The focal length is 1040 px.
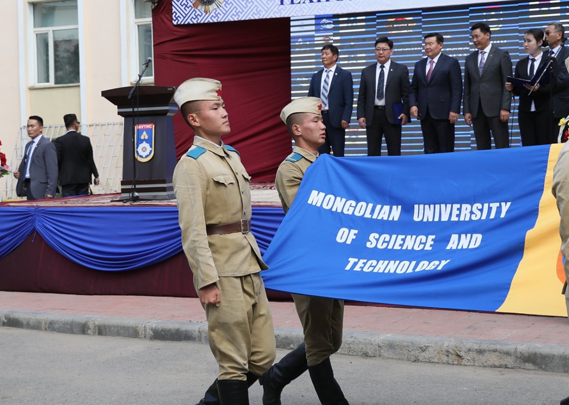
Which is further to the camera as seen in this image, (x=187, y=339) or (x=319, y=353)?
(x=187, y=339)

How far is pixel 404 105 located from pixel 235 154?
842 cm

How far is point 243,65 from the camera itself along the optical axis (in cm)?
1925

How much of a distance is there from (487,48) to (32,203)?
5.96 metres

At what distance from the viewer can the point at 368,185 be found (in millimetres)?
6212

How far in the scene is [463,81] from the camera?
14.0 metres

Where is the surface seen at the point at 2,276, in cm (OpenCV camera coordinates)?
(-336, 89, 1237)

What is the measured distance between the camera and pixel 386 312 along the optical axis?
9.80 meters

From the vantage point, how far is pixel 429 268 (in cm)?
564

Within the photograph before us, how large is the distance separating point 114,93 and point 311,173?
760 cm

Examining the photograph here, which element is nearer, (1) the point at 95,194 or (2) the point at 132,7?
(1) the point at 95,194

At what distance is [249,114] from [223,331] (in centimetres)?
1435

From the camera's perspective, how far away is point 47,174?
15834 mm

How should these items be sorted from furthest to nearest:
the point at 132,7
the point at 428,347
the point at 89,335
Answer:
the point at 132,7 > the point at 89,335 > the point at 428,347

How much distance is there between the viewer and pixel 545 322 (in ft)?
29.4

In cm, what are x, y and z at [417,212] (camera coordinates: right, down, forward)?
(76, 6, 597)

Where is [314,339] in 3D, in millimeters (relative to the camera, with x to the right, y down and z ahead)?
(172, 785, 5979)

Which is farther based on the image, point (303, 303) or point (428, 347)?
point (428, 347)

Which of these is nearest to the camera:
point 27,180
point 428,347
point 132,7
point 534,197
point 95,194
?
point 534,197

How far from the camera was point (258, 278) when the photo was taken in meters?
5.54

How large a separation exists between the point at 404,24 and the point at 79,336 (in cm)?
884

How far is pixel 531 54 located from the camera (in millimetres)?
12305

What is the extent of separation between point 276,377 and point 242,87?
531 inches
